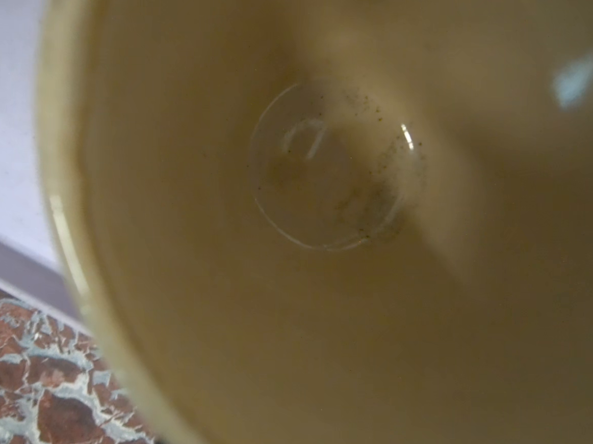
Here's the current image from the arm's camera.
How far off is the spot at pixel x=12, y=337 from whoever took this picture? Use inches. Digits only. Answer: 4.9
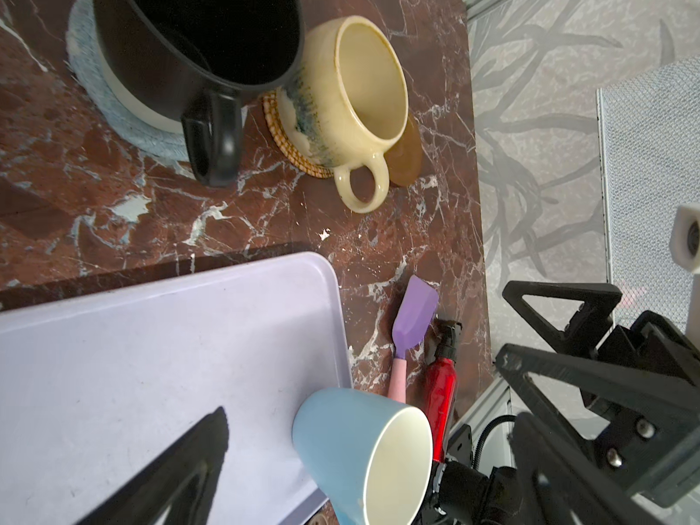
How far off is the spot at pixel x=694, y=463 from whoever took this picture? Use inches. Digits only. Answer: 4.5
